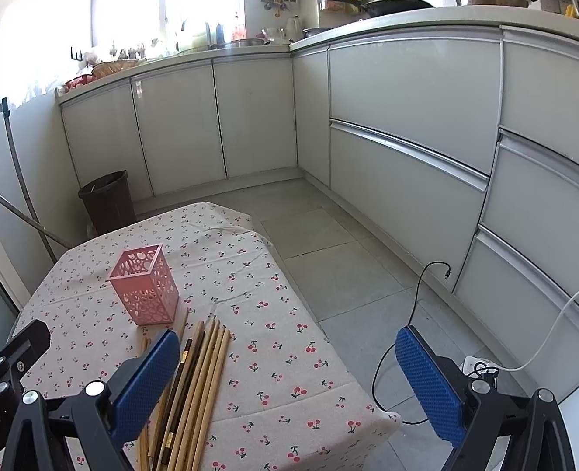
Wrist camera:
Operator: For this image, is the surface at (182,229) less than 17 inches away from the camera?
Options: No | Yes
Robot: No
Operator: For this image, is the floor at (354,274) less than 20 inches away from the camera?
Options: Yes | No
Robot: No
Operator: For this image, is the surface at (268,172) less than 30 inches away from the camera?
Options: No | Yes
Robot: No
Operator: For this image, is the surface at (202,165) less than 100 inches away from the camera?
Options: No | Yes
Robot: Yes
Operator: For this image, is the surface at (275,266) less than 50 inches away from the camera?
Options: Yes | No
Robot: Yes
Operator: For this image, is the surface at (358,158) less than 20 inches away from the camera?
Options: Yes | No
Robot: No
